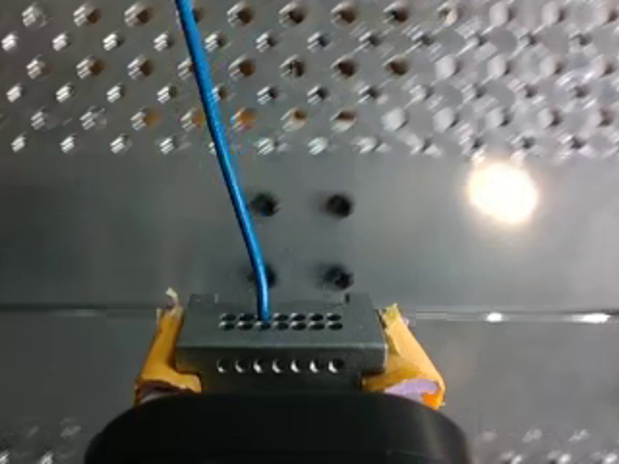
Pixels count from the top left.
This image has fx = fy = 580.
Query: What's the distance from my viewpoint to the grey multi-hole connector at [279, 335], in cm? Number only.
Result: 11.6
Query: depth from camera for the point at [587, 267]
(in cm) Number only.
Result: 24.6
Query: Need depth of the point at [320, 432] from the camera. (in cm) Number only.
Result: 7.5
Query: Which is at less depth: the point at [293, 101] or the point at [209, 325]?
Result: point at [209, 325]
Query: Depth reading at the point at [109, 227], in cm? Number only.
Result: 23.5
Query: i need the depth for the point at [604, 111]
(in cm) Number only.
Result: 23.7
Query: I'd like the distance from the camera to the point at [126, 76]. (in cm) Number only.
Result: 22.8
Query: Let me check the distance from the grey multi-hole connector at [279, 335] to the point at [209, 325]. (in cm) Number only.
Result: 1.5
